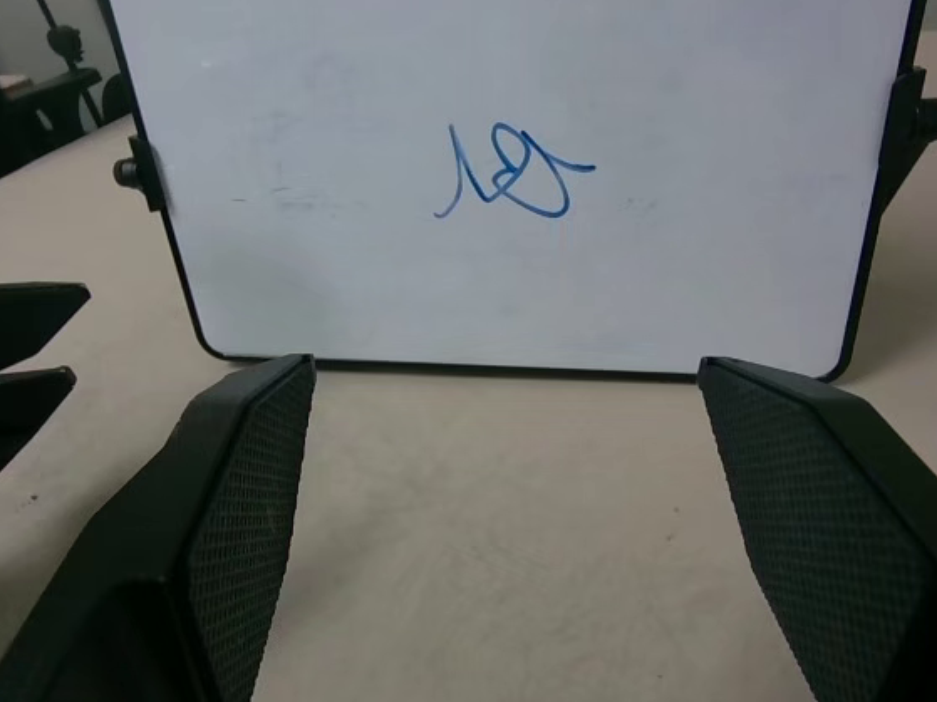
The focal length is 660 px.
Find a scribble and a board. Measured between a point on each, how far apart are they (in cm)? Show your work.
Scribble: at (510, 180), depth ≈ 24.7 cm
Board: at (493, 39), depth ≈ 22.6 cm
Offset across the image ≈ 4.5 cm
Depth offset = 24.7 − 22.6 = 2.1 cm
Total distance = √(offset across the image² + depth offset²) = √(4.5² + 2.1²) = 5.0 cm
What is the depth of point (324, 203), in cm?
26.7
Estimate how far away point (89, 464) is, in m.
0.279
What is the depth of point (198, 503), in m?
0.062
